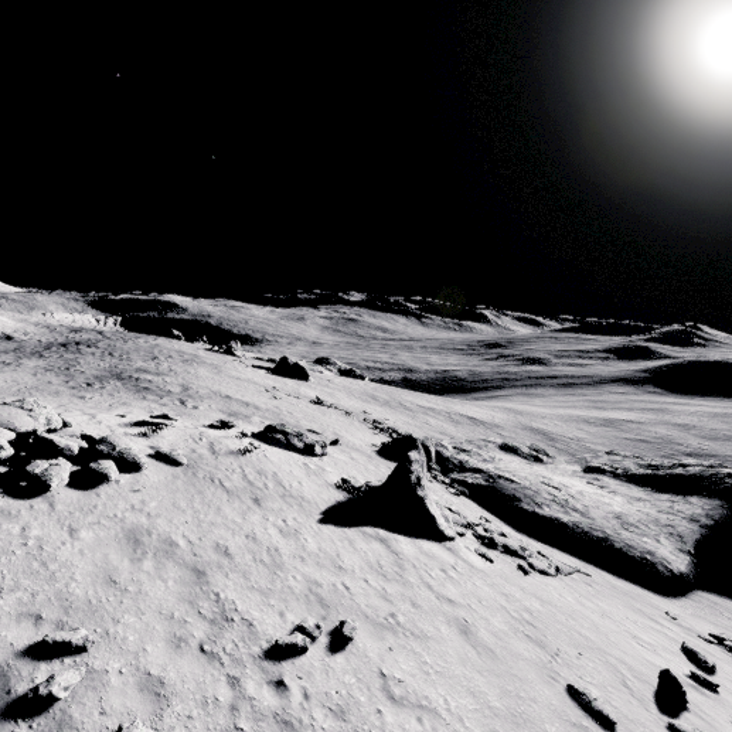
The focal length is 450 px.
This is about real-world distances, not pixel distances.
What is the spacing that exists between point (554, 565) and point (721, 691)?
6820mm

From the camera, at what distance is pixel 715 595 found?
76.1 feet

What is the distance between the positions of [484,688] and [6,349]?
57887 millimetres

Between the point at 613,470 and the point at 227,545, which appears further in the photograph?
the point at 613,470

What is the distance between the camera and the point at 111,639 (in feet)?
25.6

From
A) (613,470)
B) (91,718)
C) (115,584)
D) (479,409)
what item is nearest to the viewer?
(91,718)

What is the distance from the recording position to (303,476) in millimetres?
17724

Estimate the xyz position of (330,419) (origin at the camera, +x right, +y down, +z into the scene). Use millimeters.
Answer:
(-2972, 4713, 38456)

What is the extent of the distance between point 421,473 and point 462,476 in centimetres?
1336

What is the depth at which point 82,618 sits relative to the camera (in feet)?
26.3

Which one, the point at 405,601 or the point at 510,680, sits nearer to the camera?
the point at 510,680

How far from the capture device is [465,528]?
20.2 meters

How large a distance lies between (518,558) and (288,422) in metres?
17.4

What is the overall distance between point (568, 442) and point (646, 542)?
115 ft

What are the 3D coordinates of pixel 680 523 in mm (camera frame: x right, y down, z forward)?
(19985, 10092, 28250)

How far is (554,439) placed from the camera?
58.6m

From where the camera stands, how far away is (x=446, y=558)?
50.5ft

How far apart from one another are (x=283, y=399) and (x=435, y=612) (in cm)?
3104

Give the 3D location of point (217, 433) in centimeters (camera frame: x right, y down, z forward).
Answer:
(-654, 308, 2009)

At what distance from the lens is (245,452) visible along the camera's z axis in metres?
18.0

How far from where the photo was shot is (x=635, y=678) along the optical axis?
11.9m

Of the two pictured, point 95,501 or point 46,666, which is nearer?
point 46,666

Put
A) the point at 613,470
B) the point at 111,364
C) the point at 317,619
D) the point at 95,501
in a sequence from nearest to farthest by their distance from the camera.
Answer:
the point at 317,619 → the point at 95,501 → the point at 613,470 → the point at 111,364
